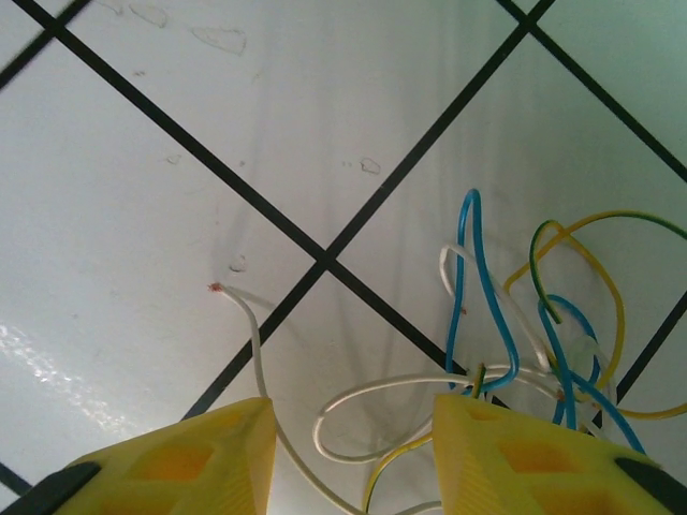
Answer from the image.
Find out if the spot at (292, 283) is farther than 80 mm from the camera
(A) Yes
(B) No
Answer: A
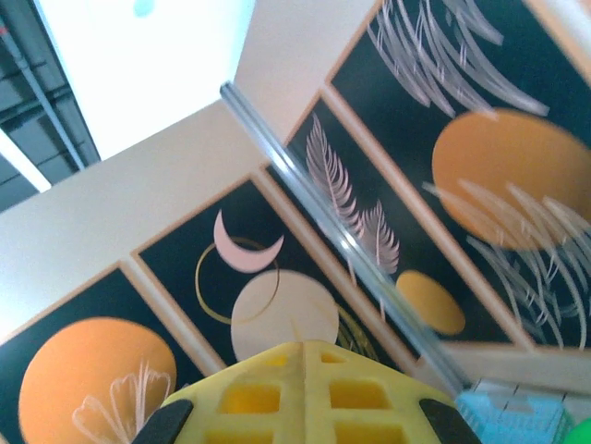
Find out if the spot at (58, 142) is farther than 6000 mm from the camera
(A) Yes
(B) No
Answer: B
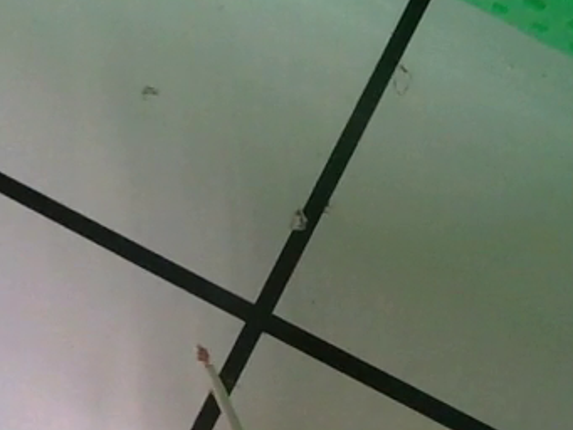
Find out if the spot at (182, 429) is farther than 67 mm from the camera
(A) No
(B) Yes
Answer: B
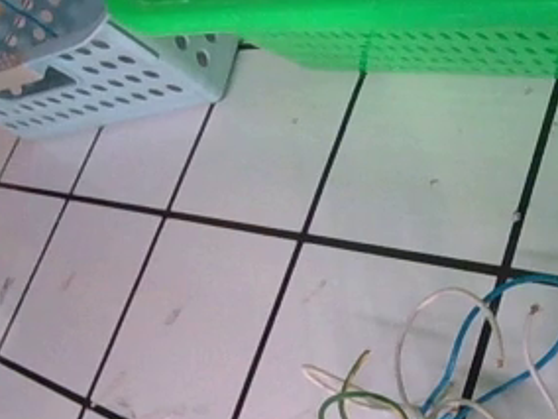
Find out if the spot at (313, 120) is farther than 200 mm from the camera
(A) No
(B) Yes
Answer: B
